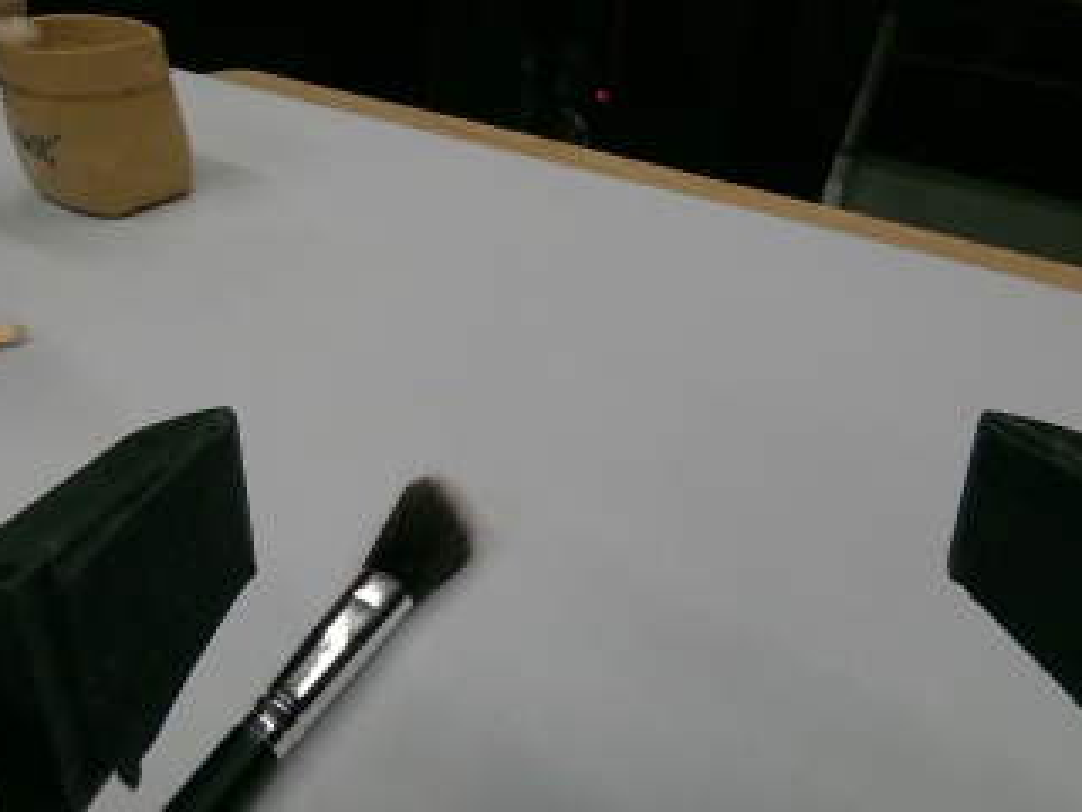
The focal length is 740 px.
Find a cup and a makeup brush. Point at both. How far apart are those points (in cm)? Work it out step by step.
Cup: at (89, 93), depth ≈ 32.6 cm
Makeup brush: at (417, 556), depth ≈ 18.2 cm
Offset in the image plane ≈ 24.6 cm
Depth offset = 32.6 − 18.2 = 14.4 cm
Straight-line distance = √(offset in the image plane² + depth offset²) = √(24.6² + 14.4²) = 28.5 cm
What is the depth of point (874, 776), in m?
0.156
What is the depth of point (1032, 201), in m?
1.411
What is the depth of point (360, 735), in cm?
15.7
